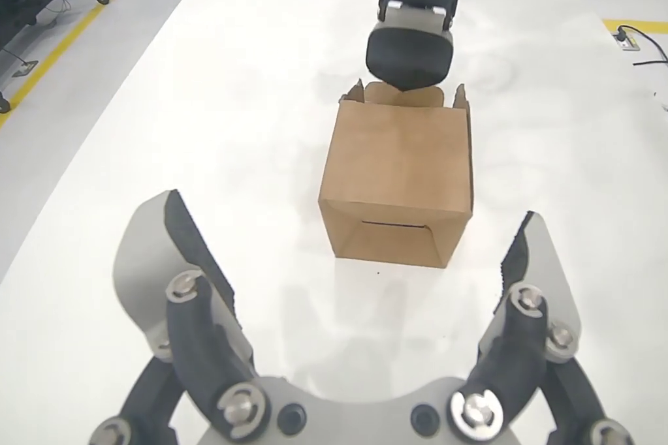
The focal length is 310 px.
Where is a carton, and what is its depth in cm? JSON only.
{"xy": [399, 177], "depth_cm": 17.0}
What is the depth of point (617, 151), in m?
0.275
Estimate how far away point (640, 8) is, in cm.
143.5
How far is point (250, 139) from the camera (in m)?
0.297
